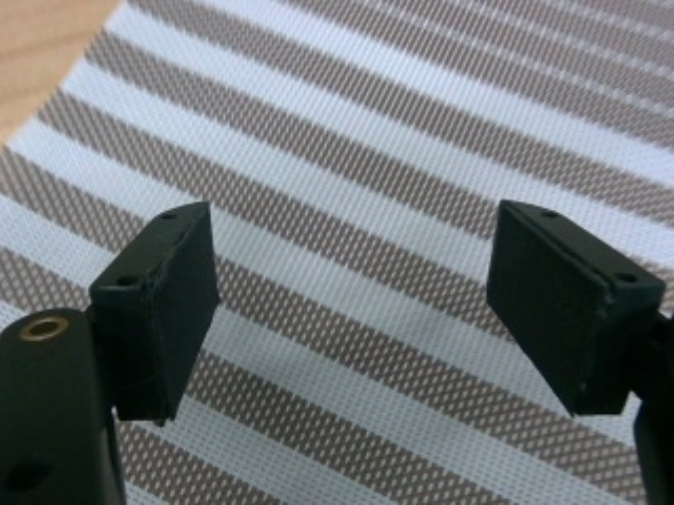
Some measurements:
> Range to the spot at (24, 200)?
16.4 centimeters
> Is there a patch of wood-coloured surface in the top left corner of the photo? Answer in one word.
Yes
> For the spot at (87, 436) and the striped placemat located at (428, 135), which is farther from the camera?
the striped placemat located at (428, 135)
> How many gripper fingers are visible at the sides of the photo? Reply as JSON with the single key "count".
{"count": 2}
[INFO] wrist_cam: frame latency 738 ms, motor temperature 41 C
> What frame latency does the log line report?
738 ms
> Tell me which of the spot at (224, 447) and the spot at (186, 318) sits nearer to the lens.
the spot at (186, 318)
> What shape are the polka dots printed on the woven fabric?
It has stripes, not polka dots.
